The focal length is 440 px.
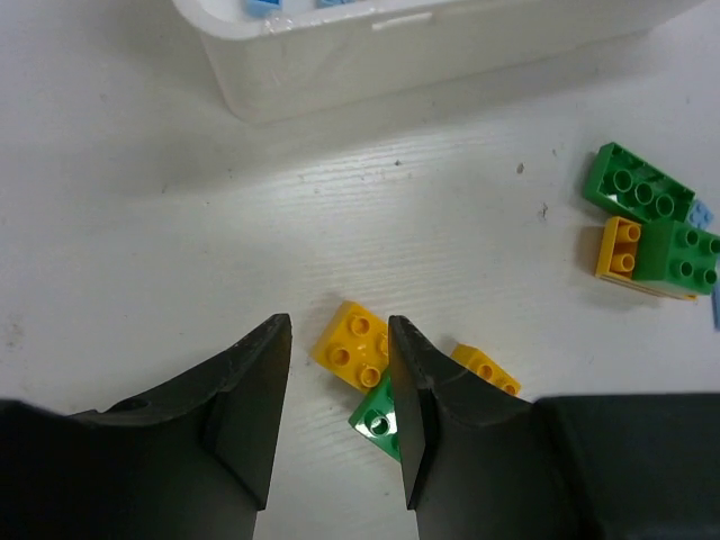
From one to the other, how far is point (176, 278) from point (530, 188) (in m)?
0.187

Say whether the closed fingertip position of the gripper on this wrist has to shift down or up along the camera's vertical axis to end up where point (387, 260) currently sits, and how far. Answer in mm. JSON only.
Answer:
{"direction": "up", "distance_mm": 24}

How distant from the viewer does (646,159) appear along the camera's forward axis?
26.1 centimetres

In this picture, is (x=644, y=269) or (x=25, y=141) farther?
(x=644, y=269)

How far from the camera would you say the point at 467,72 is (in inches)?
8.86

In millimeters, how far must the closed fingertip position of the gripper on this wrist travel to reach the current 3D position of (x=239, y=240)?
79

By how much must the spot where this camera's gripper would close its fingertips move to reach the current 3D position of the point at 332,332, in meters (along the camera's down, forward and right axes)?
(0.009, 0.045, -0.007)

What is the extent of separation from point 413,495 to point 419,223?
0.496 feet

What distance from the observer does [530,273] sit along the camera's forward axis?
0.785 ft

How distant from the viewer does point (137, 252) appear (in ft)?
0.624

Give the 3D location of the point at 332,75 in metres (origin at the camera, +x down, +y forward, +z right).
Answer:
(-0.076, 0.166, -0.011)

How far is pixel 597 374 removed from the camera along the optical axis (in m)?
0.250

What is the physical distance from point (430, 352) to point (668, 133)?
0.839 feet

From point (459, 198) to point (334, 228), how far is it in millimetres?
68

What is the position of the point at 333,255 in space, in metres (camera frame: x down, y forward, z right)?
(-0.010, 0.212, -0.014)

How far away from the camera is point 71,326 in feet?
0.601

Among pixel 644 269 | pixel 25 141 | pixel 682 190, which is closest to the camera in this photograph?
pixel 25 141

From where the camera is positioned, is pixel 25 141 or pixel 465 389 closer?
pixel 465 389

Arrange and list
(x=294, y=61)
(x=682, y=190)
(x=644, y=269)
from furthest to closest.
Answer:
1. (x=682, y=190)
2. (x=644, y=269)
3. (x=294, y=61)

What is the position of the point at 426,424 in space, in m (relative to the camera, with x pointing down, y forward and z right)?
(0.024, 0.072, 0.011)

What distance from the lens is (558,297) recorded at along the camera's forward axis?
0.799ft

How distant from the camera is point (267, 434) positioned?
4.52 inches

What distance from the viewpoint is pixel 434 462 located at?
68mm

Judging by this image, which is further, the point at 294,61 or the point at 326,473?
the point at 326,473

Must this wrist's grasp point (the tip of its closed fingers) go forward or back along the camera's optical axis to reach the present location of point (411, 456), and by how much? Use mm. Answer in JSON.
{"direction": "back", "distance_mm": 56}

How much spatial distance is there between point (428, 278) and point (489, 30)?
0.112 metres
